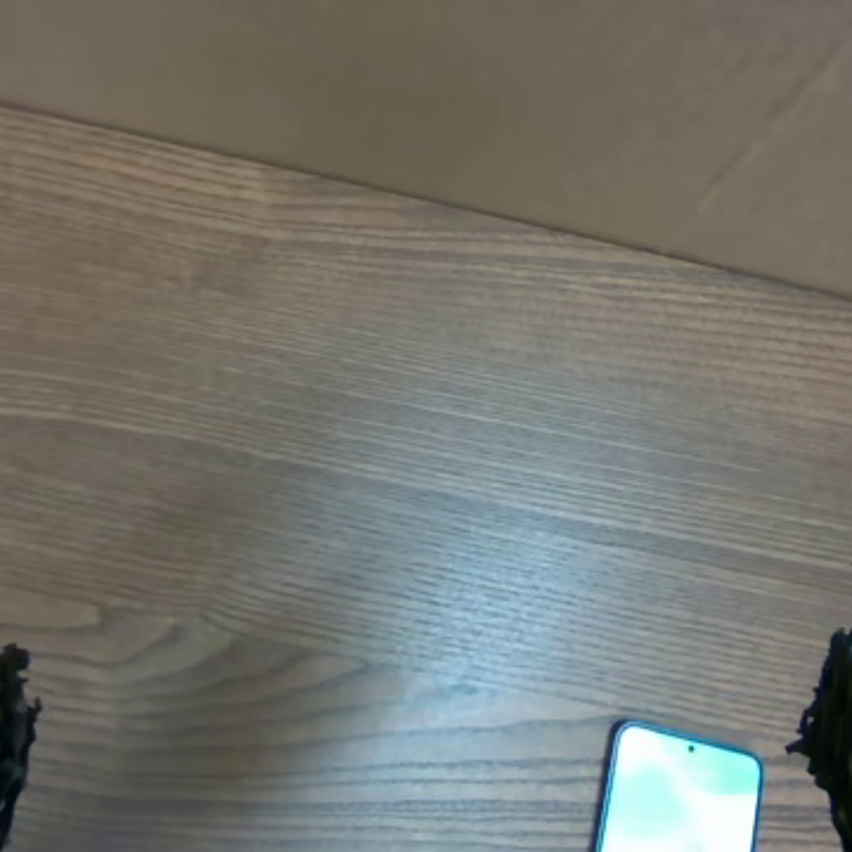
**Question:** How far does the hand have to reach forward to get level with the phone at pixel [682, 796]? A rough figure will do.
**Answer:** 18 cm

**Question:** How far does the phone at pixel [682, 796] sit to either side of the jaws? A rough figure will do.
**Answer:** Right by 14 cm

